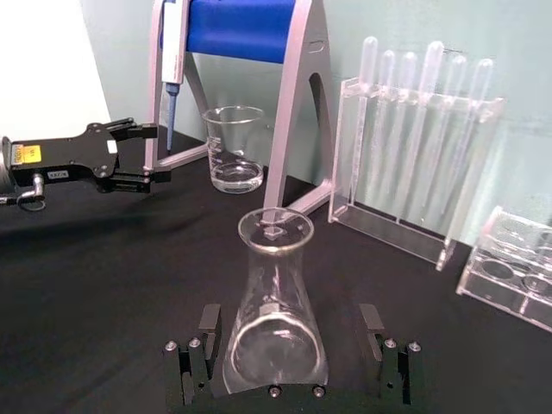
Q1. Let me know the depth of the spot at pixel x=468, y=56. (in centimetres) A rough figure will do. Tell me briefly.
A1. Looks like 35 cm.

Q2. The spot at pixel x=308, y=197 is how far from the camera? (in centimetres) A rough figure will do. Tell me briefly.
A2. That's 50 cm.

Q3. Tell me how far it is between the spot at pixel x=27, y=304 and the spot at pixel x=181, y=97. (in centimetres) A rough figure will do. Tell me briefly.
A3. That's roughly 52 cm.

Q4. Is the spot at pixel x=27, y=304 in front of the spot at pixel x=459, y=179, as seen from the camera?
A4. Yes.

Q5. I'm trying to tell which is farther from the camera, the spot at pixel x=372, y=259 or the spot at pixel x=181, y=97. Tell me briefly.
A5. The spot at pixel x=181, y=97, it's more distant.

